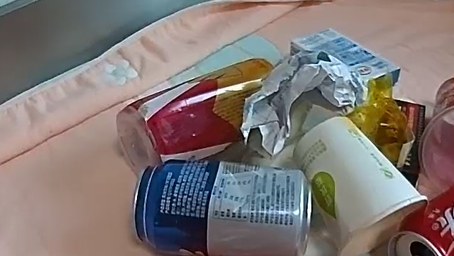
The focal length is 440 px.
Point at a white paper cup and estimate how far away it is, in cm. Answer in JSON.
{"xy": [361, 195], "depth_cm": 27.0}
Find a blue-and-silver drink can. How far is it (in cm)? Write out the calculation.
Location: (234, 211)
Opposite edges: (134, 200), (310, 220)
Apparent span = sqrt((310 - 134)^2 + (220 - 200)^2) = 177 px
True span: about 11.3 cm
Depth = focal length * true span / apparent span = 440 * 11.3 / 177 = 28.1 cm
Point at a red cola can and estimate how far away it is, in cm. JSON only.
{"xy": [441, 244], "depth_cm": 24.6}
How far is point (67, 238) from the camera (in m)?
0.331
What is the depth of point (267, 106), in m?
0.288
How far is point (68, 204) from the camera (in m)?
0.357
